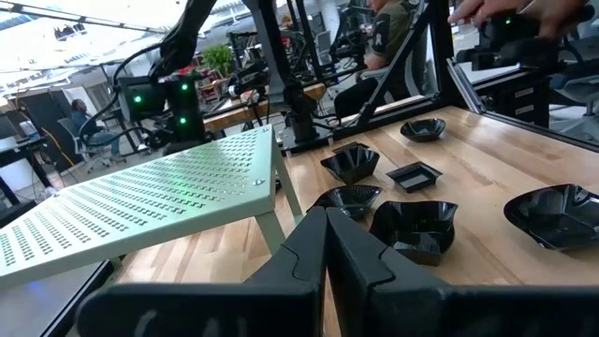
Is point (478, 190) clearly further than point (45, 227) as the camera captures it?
Yes

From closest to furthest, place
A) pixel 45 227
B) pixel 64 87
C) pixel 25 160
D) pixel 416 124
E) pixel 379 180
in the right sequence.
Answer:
pixel 45 227, pixel 379 180, pixel 416 124, pixel 25 160, pixel 64 87

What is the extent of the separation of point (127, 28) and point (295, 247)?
202.71 inches

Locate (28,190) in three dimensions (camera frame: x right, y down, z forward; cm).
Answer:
(-293.7, 20.6, 321.8)

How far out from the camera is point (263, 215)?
24.0 centimetres

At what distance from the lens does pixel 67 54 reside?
4.02 meters

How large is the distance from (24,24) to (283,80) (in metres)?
4.84

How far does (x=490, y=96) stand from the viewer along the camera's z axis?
2.365 feet

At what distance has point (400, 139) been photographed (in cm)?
69.6

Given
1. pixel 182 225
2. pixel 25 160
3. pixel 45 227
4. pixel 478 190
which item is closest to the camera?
pixel 182 225

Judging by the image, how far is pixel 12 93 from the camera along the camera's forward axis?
12.332 feet

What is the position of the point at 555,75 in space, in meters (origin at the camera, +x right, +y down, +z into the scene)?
(0.623, -0.236, 0.736)

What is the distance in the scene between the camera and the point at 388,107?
907mm

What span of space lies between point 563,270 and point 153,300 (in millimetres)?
363

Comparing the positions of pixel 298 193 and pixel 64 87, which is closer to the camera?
pixel 298 193

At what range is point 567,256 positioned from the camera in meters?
0.29

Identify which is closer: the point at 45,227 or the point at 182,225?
the point at 182,225

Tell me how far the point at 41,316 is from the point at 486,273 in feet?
1.91

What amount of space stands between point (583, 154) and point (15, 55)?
5366mm

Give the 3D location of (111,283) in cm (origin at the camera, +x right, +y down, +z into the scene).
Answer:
(-31.3, 18.4, 49.4)

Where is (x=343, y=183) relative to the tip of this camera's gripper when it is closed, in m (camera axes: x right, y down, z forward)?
(0.068, 0.003, 0.468)

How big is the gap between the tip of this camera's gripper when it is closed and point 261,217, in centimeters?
13.9

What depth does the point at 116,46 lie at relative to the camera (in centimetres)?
418.5

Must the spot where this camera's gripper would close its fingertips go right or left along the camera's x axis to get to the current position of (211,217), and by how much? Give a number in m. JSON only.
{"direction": "left", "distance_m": 0.079}

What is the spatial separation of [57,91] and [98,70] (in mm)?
582

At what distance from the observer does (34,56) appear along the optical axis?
385.8 centimetres

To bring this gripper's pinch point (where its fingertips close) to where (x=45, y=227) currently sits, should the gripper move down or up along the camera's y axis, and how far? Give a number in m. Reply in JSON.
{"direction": "down", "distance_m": 0.042}
